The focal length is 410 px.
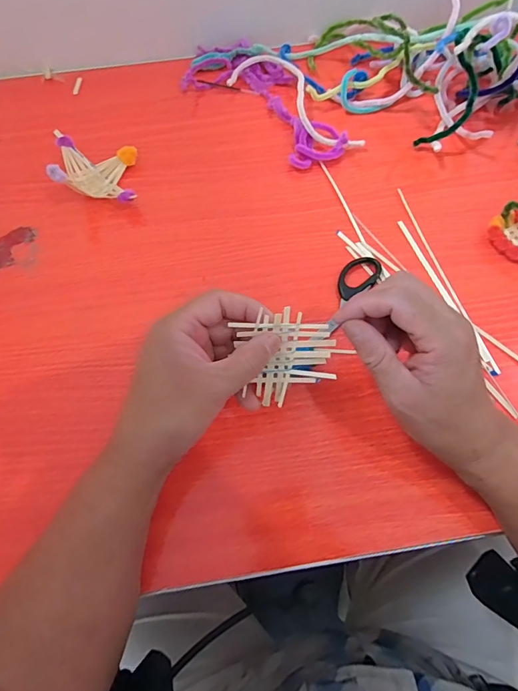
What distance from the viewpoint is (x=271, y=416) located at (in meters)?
0.339

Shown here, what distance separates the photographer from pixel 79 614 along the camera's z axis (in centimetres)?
23.6

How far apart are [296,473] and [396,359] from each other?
0.408ft

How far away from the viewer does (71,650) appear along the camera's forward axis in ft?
0.771

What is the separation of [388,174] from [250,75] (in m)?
0.219

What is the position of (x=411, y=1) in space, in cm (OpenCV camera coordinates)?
(19.3, -43.5, 49.0)

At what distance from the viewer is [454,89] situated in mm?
481

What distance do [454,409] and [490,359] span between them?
0.440 feet

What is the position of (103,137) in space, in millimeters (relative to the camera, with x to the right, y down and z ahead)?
(-187, -251, 468)

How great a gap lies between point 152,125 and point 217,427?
378 mm

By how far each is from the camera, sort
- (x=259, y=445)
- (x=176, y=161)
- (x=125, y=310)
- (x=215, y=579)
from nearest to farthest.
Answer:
(x=215, y=579) → (x=259, y=445) → (x=125, y=310) → (x=176, y=161)

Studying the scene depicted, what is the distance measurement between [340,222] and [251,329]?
0.199 m

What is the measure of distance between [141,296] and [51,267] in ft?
0.319

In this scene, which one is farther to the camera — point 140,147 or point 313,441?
point 140,147

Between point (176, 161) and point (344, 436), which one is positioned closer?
point (344, 436)

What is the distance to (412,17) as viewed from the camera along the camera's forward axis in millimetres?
502

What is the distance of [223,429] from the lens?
333 mm

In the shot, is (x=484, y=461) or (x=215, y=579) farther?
(x=215, y=579)

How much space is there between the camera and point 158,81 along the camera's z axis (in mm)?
496

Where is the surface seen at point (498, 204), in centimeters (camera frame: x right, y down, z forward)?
(24.5, -14.6, 41.8)

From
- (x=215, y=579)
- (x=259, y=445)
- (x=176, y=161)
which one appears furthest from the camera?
(x=176, y=161)

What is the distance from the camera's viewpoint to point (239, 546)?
305mm

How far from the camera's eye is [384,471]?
32.6cm
